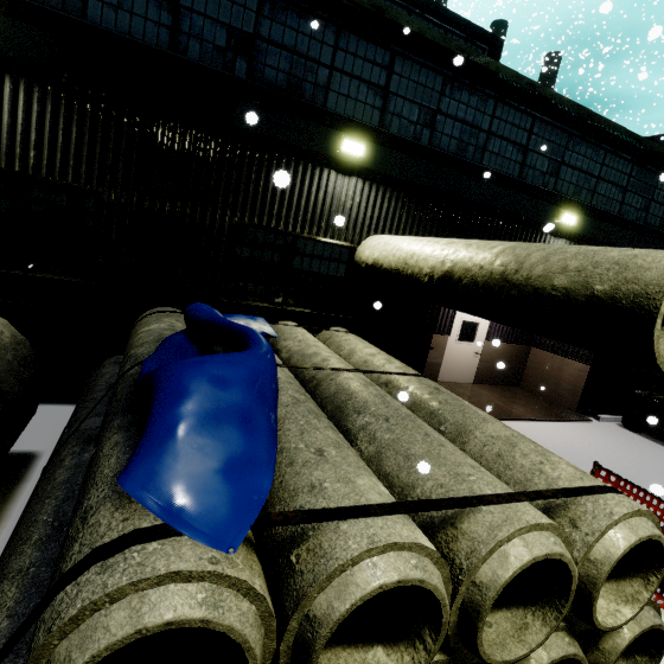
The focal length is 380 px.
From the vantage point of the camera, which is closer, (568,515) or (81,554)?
(81,554)

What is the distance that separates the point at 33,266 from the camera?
18.9ft

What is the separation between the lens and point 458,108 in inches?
314

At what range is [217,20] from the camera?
5.85 m

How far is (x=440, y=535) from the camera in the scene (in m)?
2.64

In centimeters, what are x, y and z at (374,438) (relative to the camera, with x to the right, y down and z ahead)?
(38, 98, 360)

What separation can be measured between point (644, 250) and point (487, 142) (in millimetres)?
6129

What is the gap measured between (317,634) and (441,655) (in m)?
1.16

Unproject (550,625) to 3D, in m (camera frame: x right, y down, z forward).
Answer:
(1.47, 1.97, 2.73)

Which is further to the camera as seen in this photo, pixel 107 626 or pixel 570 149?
pixel 570 149

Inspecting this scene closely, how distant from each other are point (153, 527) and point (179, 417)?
1.89 feet

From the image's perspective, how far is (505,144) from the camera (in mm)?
8685

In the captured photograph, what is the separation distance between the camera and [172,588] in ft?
5.21

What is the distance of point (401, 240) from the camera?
669cm

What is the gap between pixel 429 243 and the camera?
5941mm

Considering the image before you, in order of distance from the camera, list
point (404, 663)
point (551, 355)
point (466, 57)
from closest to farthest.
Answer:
point (404, 663) → point (466, 57) → point (551, 355)

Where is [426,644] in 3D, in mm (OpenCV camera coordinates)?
(530, 1783, 2288)

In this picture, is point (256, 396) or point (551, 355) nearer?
point (256, 396)

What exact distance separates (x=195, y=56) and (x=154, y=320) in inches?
171

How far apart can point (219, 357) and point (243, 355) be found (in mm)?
218

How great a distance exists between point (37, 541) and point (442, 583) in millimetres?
2742

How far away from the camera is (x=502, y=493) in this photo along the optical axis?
2754 mm

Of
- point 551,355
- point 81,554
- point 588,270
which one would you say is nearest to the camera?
point 81,554
